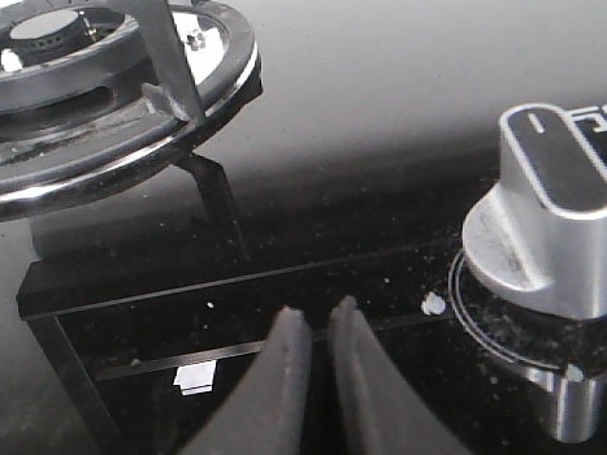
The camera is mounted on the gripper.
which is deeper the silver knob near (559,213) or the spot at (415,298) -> the spot at (415,298)
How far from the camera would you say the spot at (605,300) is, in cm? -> I'd say 14.5 centimetres.
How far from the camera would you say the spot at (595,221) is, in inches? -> Close to 5.1 inches.
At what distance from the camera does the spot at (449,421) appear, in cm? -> 14.3 centimetres or so.
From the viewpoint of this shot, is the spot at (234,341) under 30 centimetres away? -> Yes.
